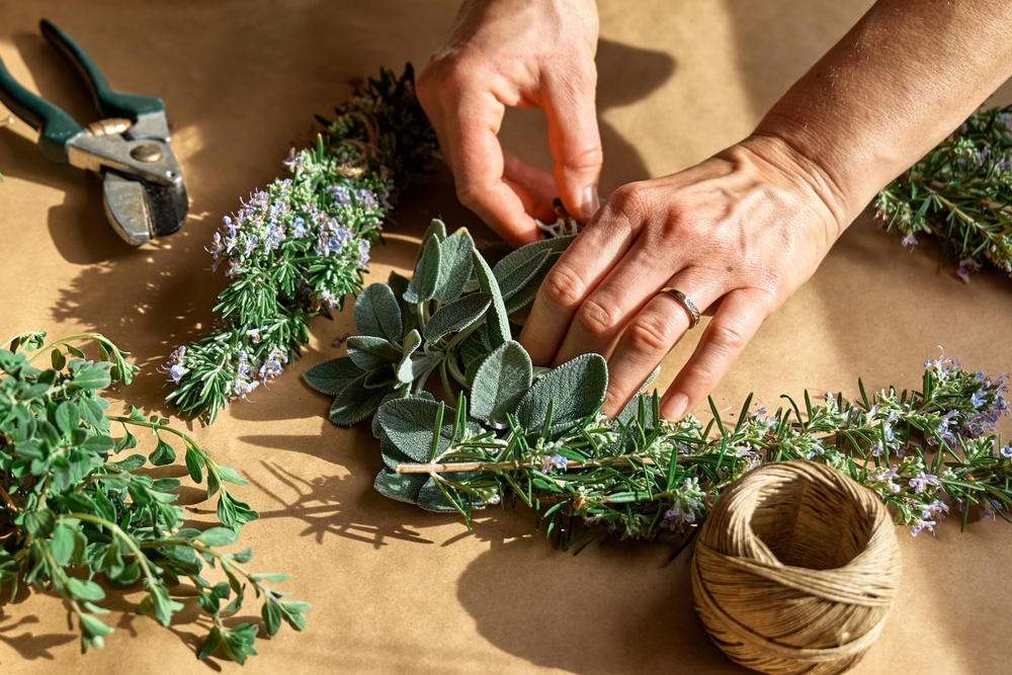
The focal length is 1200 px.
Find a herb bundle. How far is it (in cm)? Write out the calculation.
Position in the image: (303, 243)
Opposite edges: (187, 413), (412, 73)
Size in pixels = √((412 − 187)² + (413 − 73)²) = 408 px
Actual size ≈ 20.0 cm
Depth = focal length × actual size ÷ size in pixels = 1200 × 20.0 ÷ 408 = 58.8 cm
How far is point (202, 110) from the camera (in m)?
0.683
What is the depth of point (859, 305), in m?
0.620
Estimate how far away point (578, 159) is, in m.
0.605
